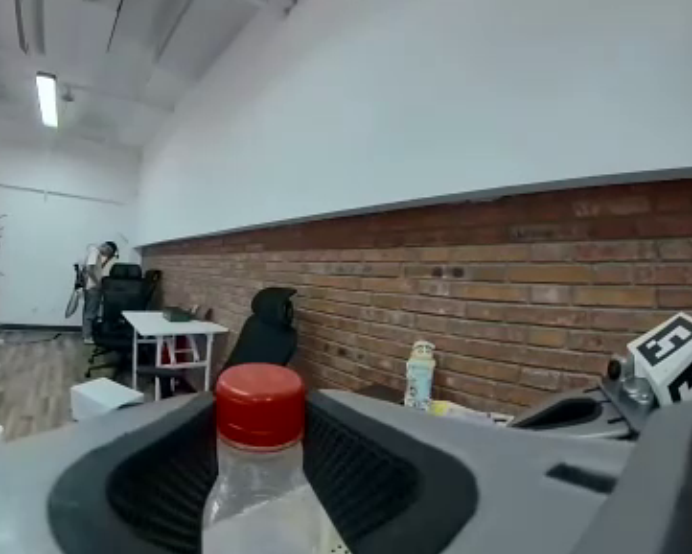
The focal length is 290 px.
**Depth estimate for the spot at (142, 33), please.**
That's 1.62 m.

**i need the depth for the spot at (441, 68)**
Roughly 0.88 m from the viewpoint.

**Looking at this photo, what's the depth of the spot at (135, 323)?**
Its depth is about 1.64 m.

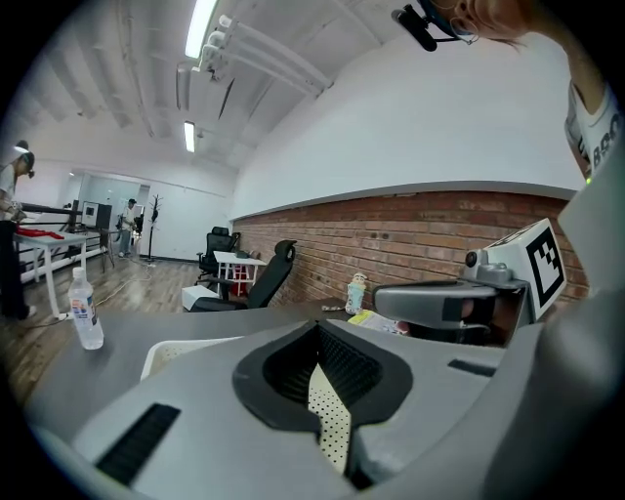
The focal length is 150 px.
**Depth estimate for the spot at (289, 245), please.**
That's 1.13 m.

**i need the depth for the spot at (275, 125)**
Roughly 2.24 m from the viewpoint.

**Looking at this photo, what's the depth of the spot at (283, 248)?**
Its depth is about 1.14 m.

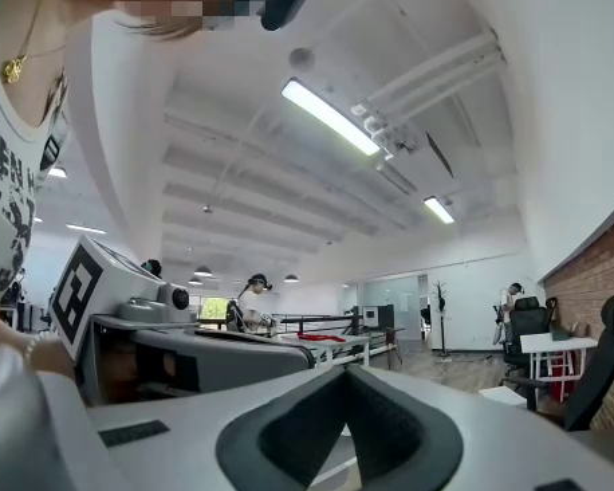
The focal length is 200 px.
**Depth estimate for the spot at (459, 216), please.**
That's 4.06 m.

**i need the depth for the spot at (224, 205)**
Roughly 4.40 m from the viewpoint.

**Looking at this photo, what's the depth of the spot at (304, 244)?**
Its depth is about 6.16 m.

